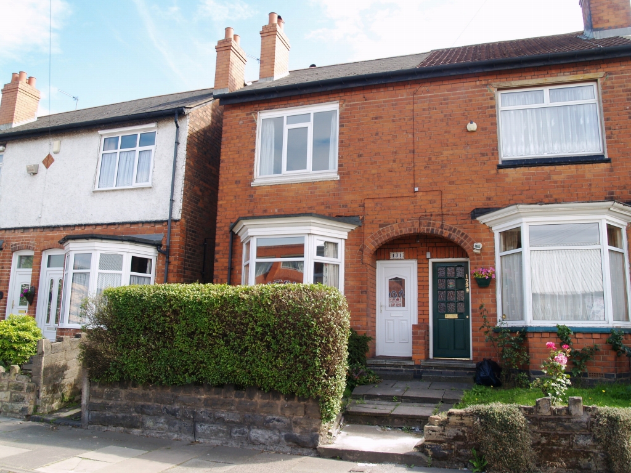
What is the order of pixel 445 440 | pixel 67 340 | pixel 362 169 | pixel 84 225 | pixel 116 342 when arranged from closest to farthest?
pixel 445 440, pixel 116 342, pixel 67 340, pixel 362 169, pixel 84 225

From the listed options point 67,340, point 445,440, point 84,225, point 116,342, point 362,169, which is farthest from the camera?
point 84,225

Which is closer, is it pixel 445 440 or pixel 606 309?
pixel 445 440

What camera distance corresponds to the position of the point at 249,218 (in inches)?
410

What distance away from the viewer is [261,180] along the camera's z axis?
11.3 m

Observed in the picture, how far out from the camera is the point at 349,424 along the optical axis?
720cm

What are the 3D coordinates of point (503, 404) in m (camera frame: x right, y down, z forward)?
(2.16, 1.93, 5.76)

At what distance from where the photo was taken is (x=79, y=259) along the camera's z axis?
11.7 meters

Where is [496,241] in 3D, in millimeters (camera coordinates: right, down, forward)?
(3379, 86, 9359)

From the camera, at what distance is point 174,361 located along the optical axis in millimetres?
7156

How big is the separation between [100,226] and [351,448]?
30.4 feet

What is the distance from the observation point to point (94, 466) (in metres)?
5.94

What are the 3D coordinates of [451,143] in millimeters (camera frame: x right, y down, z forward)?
(2755, -1884, 10109)

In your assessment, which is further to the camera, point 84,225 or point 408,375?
point 84,225

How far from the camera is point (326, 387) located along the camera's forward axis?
6.41 metres

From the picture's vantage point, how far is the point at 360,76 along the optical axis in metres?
10.7

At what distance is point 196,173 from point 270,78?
3308mm

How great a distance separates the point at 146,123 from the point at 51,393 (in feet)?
23.4

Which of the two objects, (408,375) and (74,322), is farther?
(74,322)

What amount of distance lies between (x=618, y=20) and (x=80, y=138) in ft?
44.4

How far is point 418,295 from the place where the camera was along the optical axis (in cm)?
1031

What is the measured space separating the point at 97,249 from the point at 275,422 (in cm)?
698

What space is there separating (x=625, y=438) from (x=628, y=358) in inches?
137
